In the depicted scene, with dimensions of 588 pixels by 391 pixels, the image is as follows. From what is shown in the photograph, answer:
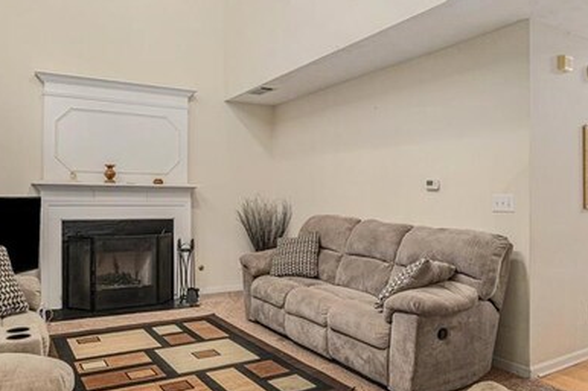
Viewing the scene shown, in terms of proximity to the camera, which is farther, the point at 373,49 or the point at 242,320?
the point at 242,320

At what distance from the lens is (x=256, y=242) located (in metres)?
6.04

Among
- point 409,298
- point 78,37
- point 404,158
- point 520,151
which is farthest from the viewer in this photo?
point 78,37

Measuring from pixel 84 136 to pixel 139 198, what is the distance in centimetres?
91

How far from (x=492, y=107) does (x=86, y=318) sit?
13.9 feet

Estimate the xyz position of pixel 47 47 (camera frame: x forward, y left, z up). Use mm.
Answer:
(5125, 2660, 1600)

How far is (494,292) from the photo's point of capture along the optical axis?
317cm

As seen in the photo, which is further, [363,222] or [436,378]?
[363,222]

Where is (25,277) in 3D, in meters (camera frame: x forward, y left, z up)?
(3.62, 2.03, -0.62)

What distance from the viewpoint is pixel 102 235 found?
207 inches

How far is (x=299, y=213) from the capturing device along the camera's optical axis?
5908mm

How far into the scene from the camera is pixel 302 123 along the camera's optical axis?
5872 mm

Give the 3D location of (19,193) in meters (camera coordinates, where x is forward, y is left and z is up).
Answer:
(4.96, 2.86, 0.02)

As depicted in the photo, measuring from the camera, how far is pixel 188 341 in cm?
400

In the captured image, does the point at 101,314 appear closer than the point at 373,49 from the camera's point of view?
No

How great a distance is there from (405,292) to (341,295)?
95 cm

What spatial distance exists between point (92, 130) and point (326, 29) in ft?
9.46

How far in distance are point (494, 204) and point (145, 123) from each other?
3956 millimetres

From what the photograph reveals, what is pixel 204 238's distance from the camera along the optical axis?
6040 mm

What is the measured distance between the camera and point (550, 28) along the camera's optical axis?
11.1ft

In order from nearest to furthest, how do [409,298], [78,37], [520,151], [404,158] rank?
1. [409,298]
2. [520,151]
3. [404,158]
4. [78,37]

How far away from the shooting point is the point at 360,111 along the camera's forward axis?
16.0ft

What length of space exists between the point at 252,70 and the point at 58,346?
3397 millimetres
